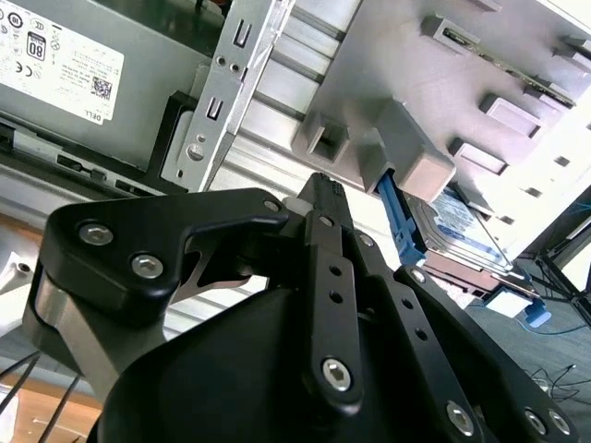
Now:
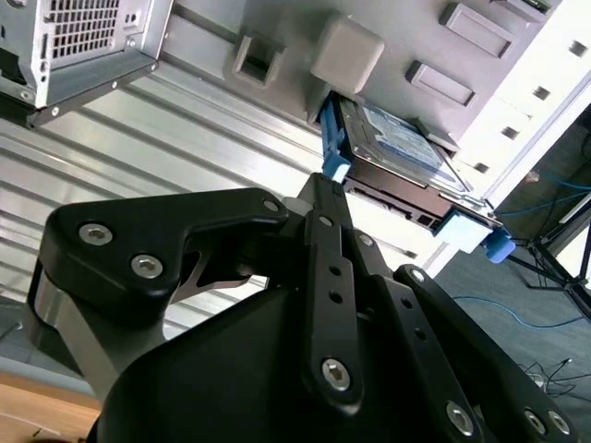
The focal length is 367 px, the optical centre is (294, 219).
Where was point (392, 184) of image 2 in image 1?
[456, 269]
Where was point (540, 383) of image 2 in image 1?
[545, 388]
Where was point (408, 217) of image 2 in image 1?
[465, 291]
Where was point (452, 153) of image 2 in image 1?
[488, 217]
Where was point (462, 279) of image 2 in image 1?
hidden
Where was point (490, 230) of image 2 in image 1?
[530, 302]
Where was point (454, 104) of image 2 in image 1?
[490, 174]
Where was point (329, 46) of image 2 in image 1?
[414, 172]
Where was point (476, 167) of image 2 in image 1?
[502, 219]
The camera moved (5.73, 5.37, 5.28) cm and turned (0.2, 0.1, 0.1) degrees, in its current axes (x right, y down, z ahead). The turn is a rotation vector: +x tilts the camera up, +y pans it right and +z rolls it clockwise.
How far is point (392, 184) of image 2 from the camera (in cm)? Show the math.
Same point in image 1: (456, 269)
Lens distortion: small
Corrected for the turn = (456, 269) rotated by (-0.2, -0.1, -0.1) degrees = (455, 270)
Parallax in y = 270 - 184 = 86 px
Pixels from centre = 270 - 219 = 51 px
Depth = (focal length * move down - pixels from centre * move ahead) / parallax = (367 * 5.37 - 51 * 5.28) / 86 = (1970.79 - 269.28) / 86 = 1701.51 / 86 = 19.8 cm
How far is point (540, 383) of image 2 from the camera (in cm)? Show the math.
Same point in image 1: (545, 388)
Lens distortion: small
Corrected for the turn = (545, 388) rotated by (-0.2, -0.1, -0.1) degrees = (545, 389)
Parallax in y = 389 - 383 = 6 px, too small to triangulate
Depth by eye ~ 180.2 cm
